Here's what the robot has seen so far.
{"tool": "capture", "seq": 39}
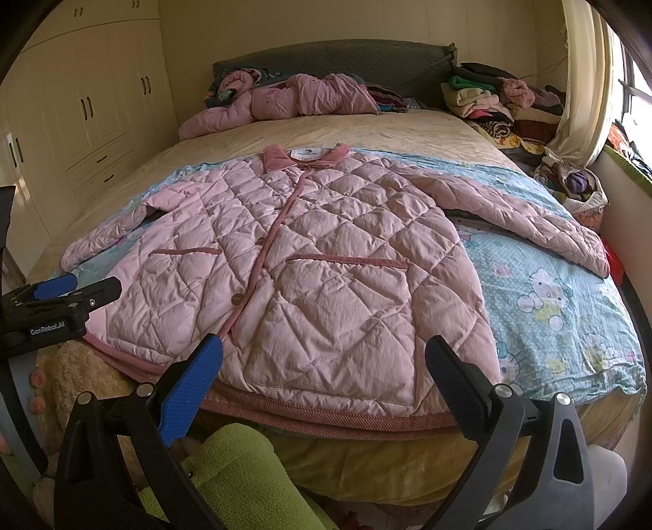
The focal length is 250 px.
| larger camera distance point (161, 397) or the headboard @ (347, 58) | the headboard @ (347, 58) |
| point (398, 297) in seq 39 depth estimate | 24.2 centimetres |
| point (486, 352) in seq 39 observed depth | 18.8 centimetres |
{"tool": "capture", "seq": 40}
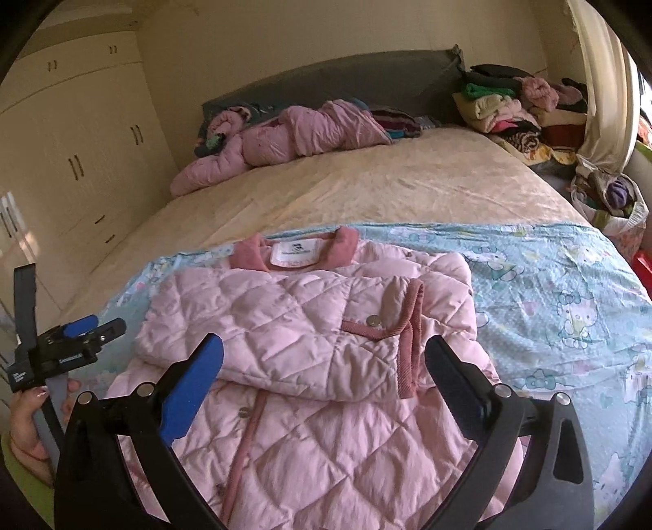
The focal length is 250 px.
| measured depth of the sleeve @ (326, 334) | 25.1 centimetres |
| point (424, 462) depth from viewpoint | 14.8 centimetres |
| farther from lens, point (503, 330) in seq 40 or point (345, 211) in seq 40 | point (345, 211) in seq 40 |
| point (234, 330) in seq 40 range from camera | 26.1 centimetres |
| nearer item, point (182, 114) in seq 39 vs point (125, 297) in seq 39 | point (125, 297) in seq 39 |
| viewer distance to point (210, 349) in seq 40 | 9.7 centimetres |
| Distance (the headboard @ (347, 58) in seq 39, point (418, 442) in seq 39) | 228.5 centimetres |
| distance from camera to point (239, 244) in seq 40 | 47.2 centimetres |
